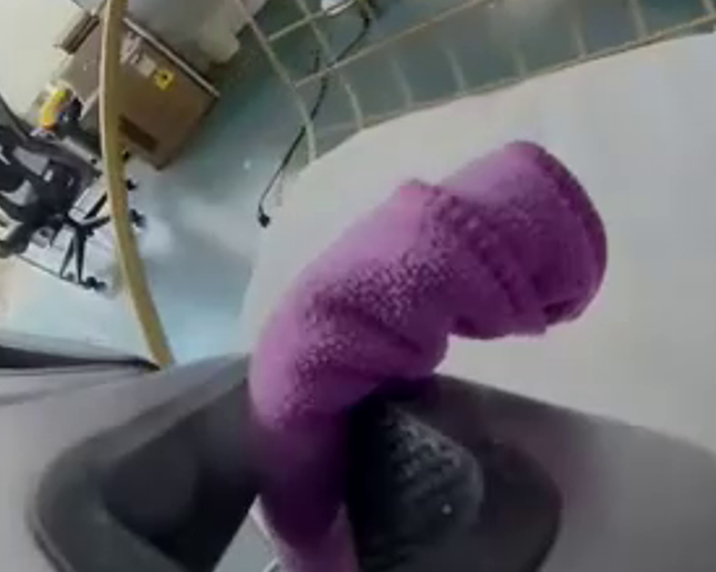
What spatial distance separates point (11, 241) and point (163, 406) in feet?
6.492

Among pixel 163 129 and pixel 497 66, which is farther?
pixel 163 129

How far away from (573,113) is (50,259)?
105.95 inches

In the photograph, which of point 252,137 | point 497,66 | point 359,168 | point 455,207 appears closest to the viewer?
point 455,207

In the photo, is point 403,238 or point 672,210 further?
point 672,210

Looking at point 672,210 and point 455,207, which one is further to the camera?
point 672,210

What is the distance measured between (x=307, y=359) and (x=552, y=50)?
3.169ft

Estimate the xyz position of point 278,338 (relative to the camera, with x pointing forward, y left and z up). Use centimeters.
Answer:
(8.4, 1.6, -1.1)

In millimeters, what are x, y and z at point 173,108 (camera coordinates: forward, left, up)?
(1587, 866, 802)

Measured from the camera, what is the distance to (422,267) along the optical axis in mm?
74

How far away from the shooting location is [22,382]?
98 mm

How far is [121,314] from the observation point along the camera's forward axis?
4.819ft

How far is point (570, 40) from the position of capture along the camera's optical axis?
0.739m

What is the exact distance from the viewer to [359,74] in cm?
107.2

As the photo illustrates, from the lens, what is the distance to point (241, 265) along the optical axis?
1089 millimetres

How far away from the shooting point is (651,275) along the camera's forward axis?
0.497 ft

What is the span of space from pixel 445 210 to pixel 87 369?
123 mm

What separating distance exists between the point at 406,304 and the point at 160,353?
0.634ft

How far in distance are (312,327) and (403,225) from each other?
27mm

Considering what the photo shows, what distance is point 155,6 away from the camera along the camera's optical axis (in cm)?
159.0

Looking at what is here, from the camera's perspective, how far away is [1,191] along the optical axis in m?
1.216

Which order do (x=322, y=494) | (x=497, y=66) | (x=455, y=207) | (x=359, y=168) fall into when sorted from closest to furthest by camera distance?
(x=455, y=207) → (x=322, y=494) → (x=359, y=168) → (x=497, y=66)

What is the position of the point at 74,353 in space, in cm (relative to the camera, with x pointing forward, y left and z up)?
(12.8, 10.1, -3.1)
